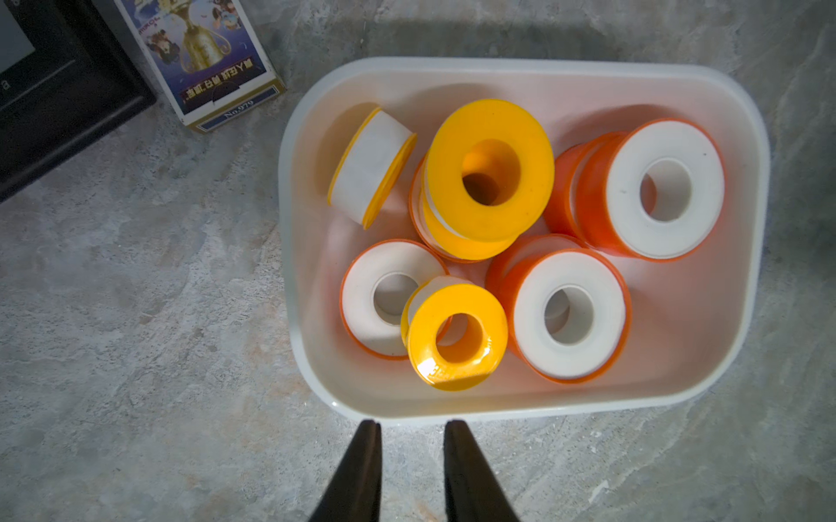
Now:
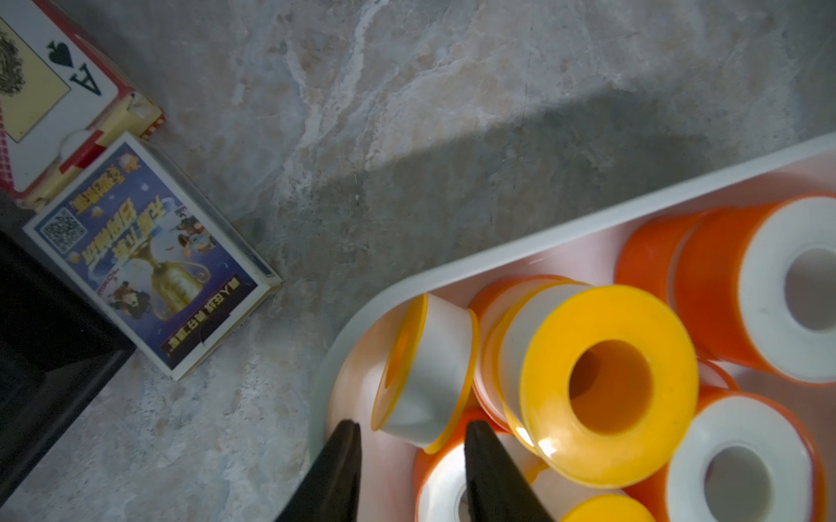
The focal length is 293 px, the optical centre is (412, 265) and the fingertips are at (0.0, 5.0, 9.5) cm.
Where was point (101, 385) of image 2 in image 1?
[122, 120]
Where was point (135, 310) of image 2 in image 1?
[166, 56]
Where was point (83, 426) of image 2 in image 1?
[99, 150]
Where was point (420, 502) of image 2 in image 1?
[349, 276]
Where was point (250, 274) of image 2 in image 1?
[262, 60]
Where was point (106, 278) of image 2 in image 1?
[148, 21]
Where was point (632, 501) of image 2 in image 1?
[489, 294]
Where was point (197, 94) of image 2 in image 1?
out of view
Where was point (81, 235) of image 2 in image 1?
out of view
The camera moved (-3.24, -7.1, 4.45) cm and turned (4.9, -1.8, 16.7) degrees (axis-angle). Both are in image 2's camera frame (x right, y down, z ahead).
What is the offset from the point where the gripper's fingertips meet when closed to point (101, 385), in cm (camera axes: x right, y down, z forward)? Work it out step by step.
Same point in image 1: (122, 120)
Lens distortion: small, but non-square pixels can throw off triangulation
Depth ≈ 14.3 cm
Right of the camera ≈ -15.3 cm
Down from the camera ≈ 5.5 cm
From the fingertips = (right, down, depth) - fingertips = (-15.3, 5.5, 14.3) - (0.0, 5.0, 9.5) = (-15.3, 0.5, 4.8) cm
If I closed now, would that point be between the fingertips? no
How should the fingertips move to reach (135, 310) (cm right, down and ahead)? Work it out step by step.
Same point in image 1: (166, 56)
Lens distortion: small, but non-square pixels can throw off triangulation
Depth ≈ 13.2 cm
Right of the camera = (x - centre x) · depth / focal length = (135 - 412) · 13.2 / 293 = -12.5 cm
Down from the camera = (y - centre y) · depth / focal length = (310 - 265) · 13.2 / 293 = 2.0 cm
From the fingertips = (right, down, depth) - fingertips = (-12.5, 2.0, 13.2) - (0.0, 5.0, 9.5) = (-12.5, -3.0, 3.7) cm
If I closed now, would that point be between the fingertips? no
